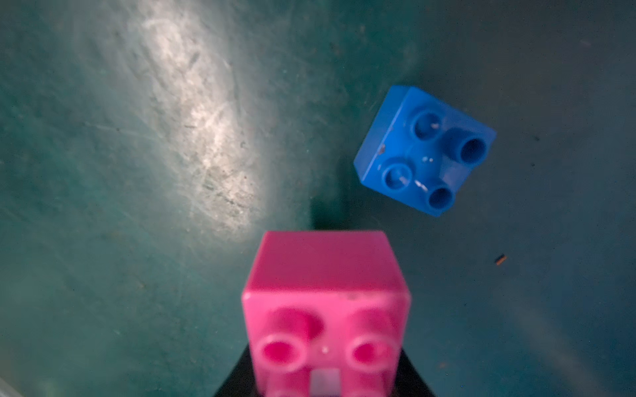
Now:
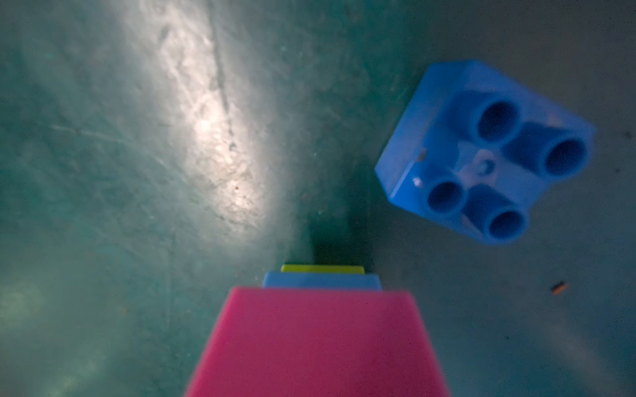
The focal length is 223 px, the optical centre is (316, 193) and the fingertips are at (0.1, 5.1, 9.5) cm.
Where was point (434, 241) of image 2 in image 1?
[400, 220]
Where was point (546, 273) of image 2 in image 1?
[490, 248]
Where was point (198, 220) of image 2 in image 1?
[212, 204]
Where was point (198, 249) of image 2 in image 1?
[210, 229]
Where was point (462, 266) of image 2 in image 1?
[424, 241]
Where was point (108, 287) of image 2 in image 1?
[130, 264]
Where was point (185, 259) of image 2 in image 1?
[199, 238]
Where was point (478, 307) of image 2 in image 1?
[439, 277]
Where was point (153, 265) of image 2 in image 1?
[170, 244]
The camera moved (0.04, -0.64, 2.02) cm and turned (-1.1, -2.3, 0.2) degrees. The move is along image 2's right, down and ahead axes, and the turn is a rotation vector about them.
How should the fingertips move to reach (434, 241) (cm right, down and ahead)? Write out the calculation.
Match in image 1: (400, 220)
Lens distortion: small
With the camera's turn undone = (400, 220) rotated by (1.1, 2.3, -0.2) degrees = (410, 216)
Shift in y = 216 − 241 = -25 px
Pixels from centre = 216 − 193 = 23 px
Depth = (focal length × move down − pixels from centre × move ahead) / shift = (223 × (-0.64) − 23 × 2.02) / (-25) = (-142.72 − 46.46) / (-25) = -189.18 / (-25) = 7.6 cm
Right of the camera = (x − centre x) × depth / focal length = (434 − 316) × 7.6 / 223 = 4.0 cm
Down from the camera = (y − centre y) × depth / focal length = (241 − 193) × 7.6 / 223 = 1.6 cm
Offset = (right, down, depth) − fingertips = (4.0, 1.6, 7.6) − (0.1, 5.1, 9.5) = (3.9, -3.5, -1.9) cm
Is that point where the fingertips would close? no
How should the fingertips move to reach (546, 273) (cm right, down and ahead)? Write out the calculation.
Match in image 1: (490, 248)
Lens distortion: small
With the camera's turn undone = (490, 248) rotated by (1.1, 2.3, -0.2) degrees = (504, 245)
Shift in x = 504 − 546 = -42 px
Pixels from centre = 504 − 316 = 188 px
Depth = (focal length × move right − pixels from centre × move ahead) / shift = (223 × 0.04 − 188 × 2.02) / (-42) = (8.92 − 379.76) / (-42) = -370.84 / (-42) = 8.8 cm
Right of the camera ≈ 9.1 cm
Down from the camera ≈ 3.0 cm
Offset = (right, down, depth) − fingertips = (9.1, 3.0, 8.8) − (0.1, 5.1, 9.5) = (9.0, -2.1, -0.7) cm
Is that point where the fingertips would close? no
